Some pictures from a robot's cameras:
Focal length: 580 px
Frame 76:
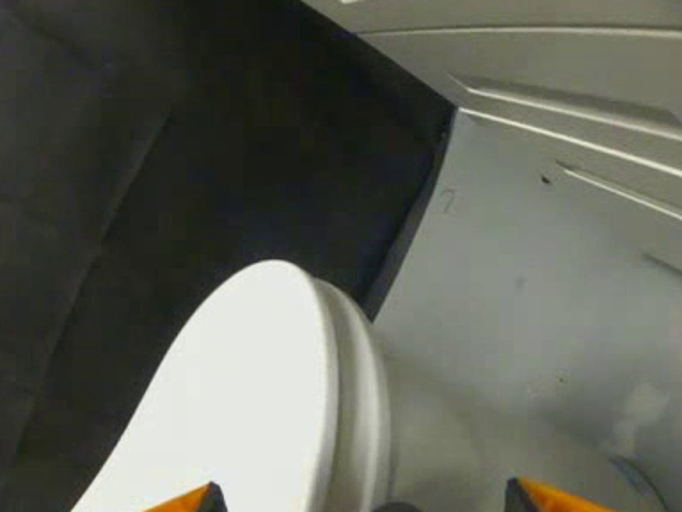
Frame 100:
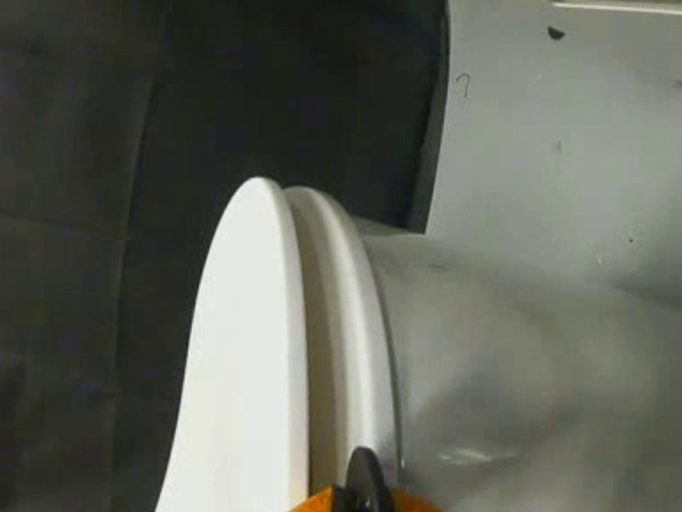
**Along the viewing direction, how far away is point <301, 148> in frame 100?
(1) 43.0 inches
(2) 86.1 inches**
1

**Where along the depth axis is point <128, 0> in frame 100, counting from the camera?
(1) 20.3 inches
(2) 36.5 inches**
2

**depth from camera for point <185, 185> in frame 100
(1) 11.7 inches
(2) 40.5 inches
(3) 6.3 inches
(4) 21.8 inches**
2

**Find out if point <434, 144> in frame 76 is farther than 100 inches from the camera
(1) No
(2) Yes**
1

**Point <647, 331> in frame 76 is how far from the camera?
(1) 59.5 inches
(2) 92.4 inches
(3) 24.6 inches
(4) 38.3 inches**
3

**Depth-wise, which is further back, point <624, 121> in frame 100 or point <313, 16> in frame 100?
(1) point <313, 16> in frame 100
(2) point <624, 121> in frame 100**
1

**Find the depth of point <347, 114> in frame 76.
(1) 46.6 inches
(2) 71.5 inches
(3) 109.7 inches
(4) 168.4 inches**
1

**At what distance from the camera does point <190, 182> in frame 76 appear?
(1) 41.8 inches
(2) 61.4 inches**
1

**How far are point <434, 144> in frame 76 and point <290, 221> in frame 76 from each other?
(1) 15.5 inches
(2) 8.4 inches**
1

